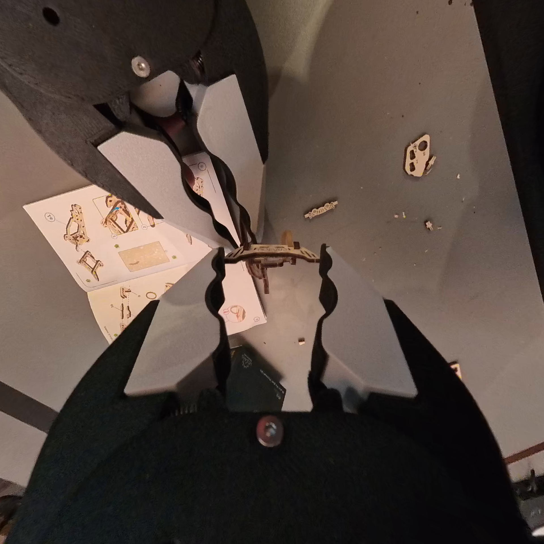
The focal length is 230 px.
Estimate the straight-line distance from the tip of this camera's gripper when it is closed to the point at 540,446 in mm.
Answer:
650

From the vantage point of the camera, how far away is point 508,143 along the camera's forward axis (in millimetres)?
205

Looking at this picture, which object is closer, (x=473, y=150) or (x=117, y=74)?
(x=117, y=74)

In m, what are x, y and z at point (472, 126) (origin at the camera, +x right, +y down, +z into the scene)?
(0.172, -0.125, 0.196)

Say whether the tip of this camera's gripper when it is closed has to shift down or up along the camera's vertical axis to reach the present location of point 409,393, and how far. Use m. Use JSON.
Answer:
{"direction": "down", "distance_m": 0.047}

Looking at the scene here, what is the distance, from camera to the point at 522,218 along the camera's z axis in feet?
0.768

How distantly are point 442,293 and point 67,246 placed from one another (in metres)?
0.393

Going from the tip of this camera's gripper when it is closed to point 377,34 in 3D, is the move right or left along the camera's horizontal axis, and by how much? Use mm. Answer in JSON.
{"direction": "right", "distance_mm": 77}

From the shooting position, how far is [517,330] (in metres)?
0.298

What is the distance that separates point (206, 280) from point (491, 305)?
0.347 m

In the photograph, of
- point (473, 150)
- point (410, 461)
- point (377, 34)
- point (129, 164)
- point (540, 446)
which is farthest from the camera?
point (540, 446)

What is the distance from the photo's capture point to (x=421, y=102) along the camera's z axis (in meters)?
0.186

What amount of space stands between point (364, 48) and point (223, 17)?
0.142 meters

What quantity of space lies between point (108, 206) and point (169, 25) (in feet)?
0.530

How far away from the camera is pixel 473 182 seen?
216 millimetres

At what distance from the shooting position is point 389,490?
0.041 metres

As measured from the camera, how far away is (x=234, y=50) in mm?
91

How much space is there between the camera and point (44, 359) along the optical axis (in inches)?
10.25

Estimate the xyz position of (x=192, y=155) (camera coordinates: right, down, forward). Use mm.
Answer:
(-63, -92, 181)

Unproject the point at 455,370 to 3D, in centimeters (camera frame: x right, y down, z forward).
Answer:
(25.6, 13.7, 31.8)

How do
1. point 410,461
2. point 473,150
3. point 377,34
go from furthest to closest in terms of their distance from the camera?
point 473,150 > point 377,34 > point 410,461

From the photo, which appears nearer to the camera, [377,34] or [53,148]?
[53,148]

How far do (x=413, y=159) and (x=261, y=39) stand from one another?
15.3cm

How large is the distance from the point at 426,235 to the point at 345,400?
0.229 metres

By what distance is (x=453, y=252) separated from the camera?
245mm

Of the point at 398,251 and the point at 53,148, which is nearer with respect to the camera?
the point at 53,148

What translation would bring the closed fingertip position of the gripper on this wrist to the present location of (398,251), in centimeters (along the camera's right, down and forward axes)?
(13.3, -0.6, 8.8)
